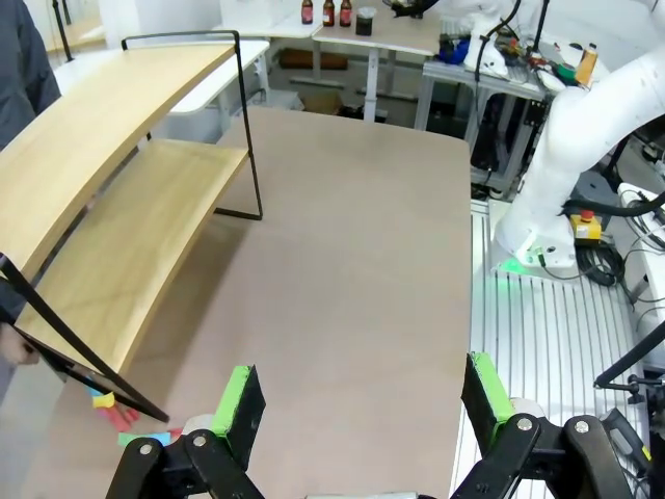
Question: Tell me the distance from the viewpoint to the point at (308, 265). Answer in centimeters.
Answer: approx. 64.2 centimeters

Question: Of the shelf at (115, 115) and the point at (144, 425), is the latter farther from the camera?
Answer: yes

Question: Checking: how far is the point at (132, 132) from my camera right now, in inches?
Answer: approx. 11.7 inches

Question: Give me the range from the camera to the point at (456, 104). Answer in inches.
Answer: approx. 93.7 inches

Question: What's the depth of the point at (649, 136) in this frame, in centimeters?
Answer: approx. 187.7 centimeters

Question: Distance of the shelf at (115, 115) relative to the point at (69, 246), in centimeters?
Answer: approx. 23.9 centimeters

